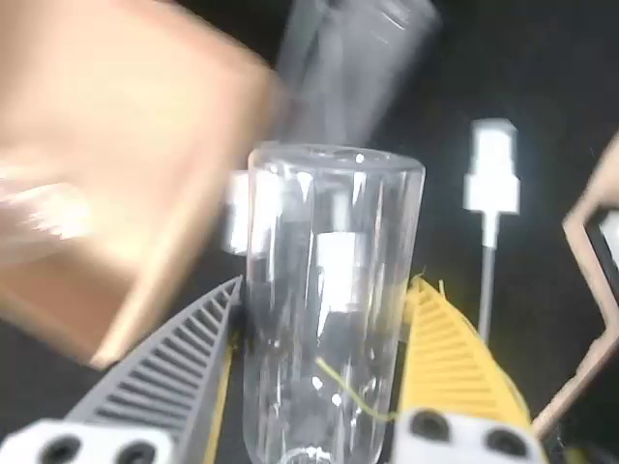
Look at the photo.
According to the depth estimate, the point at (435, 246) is 0.228 m from the camera.
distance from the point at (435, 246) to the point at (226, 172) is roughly 0.113 m
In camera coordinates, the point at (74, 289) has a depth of 0.242 m.
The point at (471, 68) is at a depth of 0.215 m.
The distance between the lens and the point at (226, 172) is 0.203 m.
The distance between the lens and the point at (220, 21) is 0.225 m.
